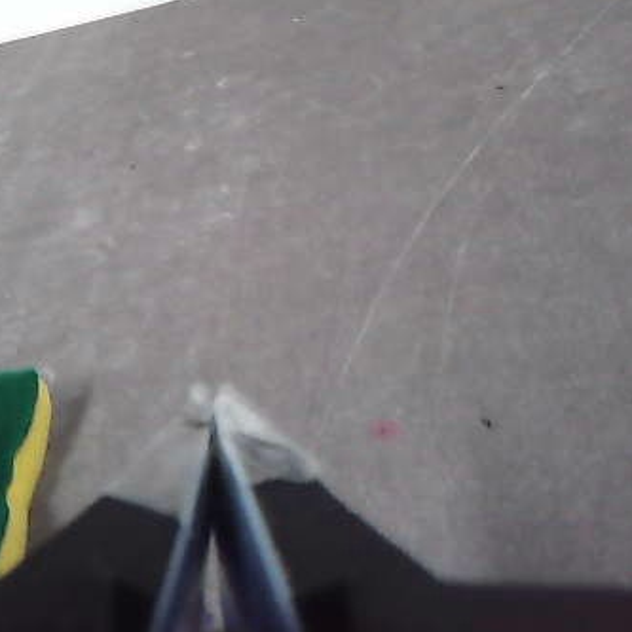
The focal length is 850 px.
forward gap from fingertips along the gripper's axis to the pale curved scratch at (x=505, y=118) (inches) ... 14.0
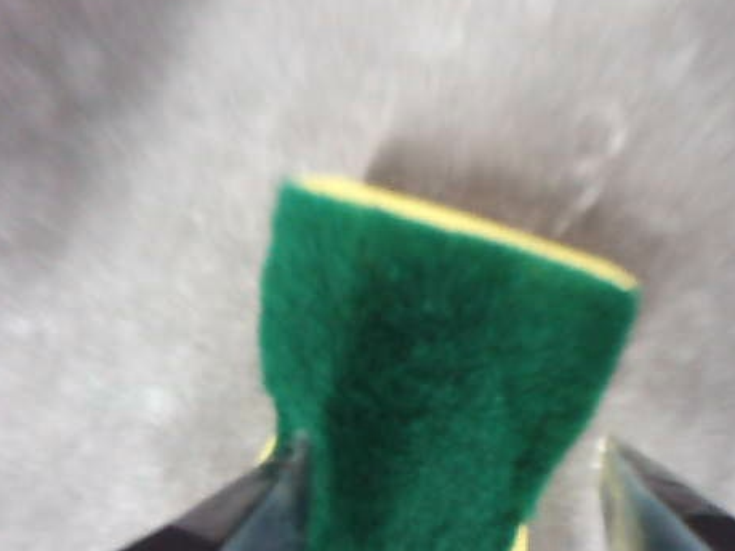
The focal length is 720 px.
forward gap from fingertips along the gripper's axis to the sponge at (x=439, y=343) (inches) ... 0.2
